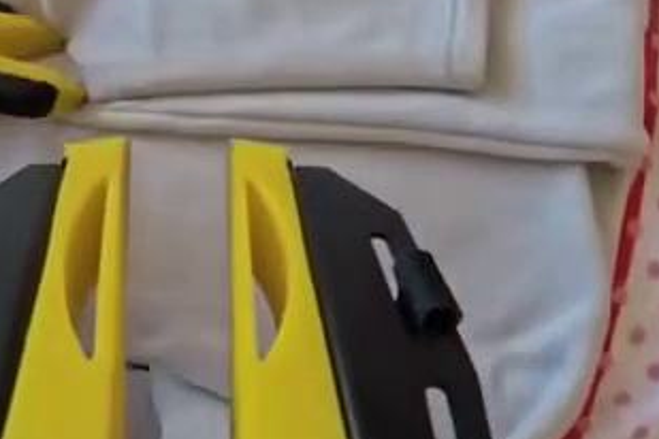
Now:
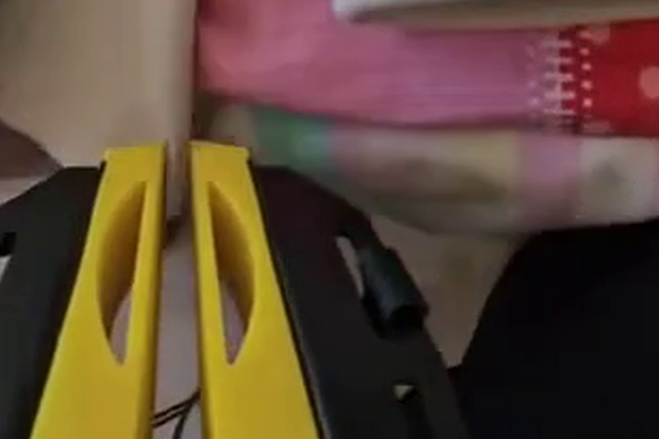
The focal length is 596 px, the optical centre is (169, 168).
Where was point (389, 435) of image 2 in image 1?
on the gripper
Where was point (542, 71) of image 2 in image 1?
hidden
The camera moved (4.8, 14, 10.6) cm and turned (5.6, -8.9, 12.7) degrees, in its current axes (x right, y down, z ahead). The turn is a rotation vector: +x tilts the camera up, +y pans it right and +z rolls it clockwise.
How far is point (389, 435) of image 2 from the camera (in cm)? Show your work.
Same point in image 1: it moves with the camera, so can't triangulate
Depth by eye ~ 6.6 cm
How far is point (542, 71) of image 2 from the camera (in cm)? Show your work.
Same point in image 1: hidden, so can't triangulate
Depth by eye ~ 13.7 cm
